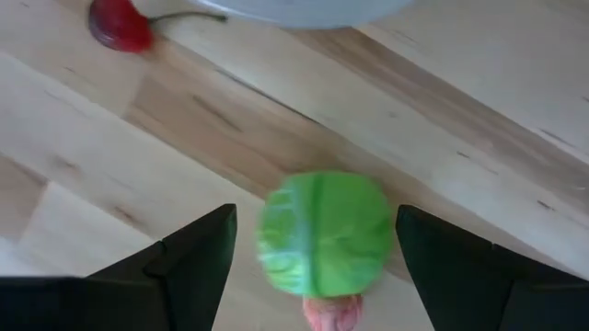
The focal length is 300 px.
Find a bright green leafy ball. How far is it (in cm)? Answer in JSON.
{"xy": [321, 229], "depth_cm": 9.9}
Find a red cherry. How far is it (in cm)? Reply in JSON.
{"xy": [121, 26], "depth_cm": 12.1}
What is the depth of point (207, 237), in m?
0.077
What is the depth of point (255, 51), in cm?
13.1
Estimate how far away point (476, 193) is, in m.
0.134
